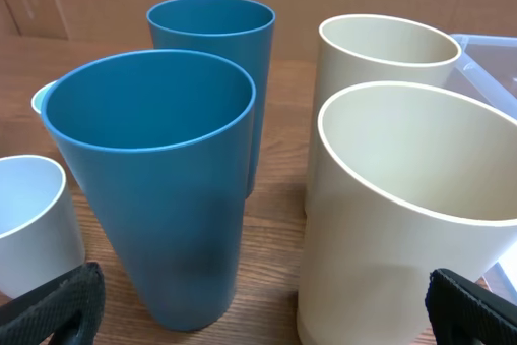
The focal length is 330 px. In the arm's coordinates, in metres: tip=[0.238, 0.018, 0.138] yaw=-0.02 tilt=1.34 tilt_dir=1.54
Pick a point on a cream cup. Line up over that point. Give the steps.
Cream cup: at (430, 213)
Going straight down, the gripper lands: below the image
Offset right in the image: about 0.049 m
Offset up in the image: about 0.015 m
Image right, in the arm's axes = (cos(yaw), sin(yaw)) = (cos(-0.02), sin(-0.02)) = (1.000, -0.020)
Image up, in the arm's axes = (-sin(yaw), cos(yaw)) = (0.020, 1.000)
Move = offset right * image right + offset up * image up = 0.049 * (1.000, -0.020) + 0.015 * (0.020, 1.000) = (0.049, 0.014) m
New position = tip + move = (0.238, 0.018) + (0.049, 0.014) = (0.287, 0.032) m
Length of the move = sqrt(0.049^2 + 0.014^2) = 0.051 m
Lined up to begin with (within 0.02 m)? 0.051 >= 0.02, so no
